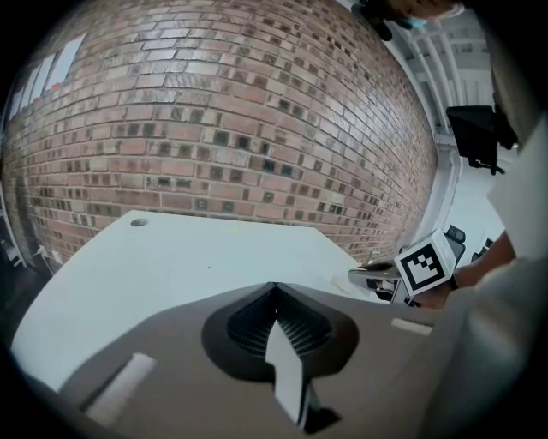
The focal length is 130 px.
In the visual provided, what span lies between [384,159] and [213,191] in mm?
1036

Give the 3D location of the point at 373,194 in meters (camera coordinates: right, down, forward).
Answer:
(0.689, -0.170, 0.745)

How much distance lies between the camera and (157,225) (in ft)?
1.019

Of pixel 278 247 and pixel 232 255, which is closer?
pixel 232 255

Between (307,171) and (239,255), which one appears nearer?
(239,255)

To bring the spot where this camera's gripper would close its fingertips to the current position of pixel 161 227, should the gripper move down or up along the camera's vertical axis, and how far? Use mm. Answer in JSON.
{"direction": "up", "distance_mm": 28}

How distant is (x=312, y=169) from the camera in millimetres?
530

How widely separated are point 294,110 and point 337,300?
0.583 m

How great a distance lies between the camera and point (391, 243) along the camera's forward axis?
48.18 inches

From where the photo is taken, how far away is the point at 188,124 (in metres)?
0.322

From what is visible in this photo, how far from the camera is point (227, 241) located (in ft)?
1.142

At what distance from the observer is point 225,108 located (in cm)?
33.9

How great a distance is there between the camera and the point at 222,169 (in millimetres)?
419

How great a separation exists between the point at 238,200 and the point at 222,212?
0.078m

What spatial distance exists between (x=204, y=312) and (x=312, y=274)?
28.7 centimetres

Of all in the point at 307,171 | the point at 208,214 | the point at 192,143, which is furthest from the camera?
the point at 307,171

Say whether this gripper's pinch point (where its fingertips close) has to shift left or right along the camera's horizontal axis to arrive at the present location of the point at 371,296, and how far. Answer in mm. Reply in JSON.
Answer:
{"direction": "right", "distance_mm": 238}

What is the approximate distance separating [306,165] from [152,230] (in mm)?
590

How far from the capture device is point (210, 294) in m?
0.185

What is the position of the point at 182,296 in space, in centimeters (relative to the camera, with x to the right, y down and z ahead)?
(-14.5, 12.4, 16.4)

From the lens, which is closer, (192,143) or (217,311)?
(217,311)

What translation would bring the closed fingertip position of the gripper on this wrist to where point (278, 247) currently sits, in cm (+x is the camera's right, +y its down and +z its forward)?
(0.9, 3.3, 27.6)

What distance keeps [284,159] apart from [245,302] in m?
0.499

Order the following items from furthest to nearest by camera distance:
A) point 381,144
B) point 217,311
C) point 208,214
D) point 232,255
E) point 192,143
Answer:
point 381,144 → point 208,214 → point 192,143 → point 232,255 → point 217,311

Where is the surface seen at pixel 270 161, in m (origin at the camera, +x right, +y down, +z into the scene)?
(-0.011, -0.217, 0.463)

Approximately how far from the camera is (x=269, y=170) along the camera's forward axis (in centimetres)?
47.4

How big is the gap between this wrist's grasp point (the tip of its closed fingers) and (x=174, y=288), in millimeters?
194
